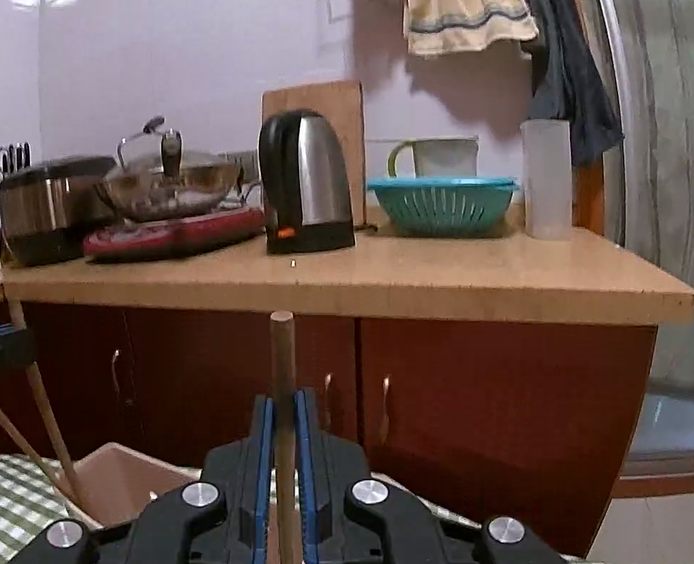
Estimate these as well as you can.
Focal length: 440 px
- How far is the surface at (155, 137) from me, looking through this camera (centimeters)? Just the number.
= 71.2
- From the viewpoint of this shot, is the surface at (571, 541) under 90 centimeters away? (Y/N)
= Y
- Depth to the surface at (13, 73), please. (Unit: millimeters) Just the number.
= 1114
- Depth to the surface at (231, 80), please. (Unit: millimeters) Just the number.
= 1054
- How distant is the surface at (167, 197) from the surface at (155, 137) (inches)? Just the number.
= 4.7
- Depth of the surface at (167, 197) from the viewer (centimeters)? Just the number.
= 76.5
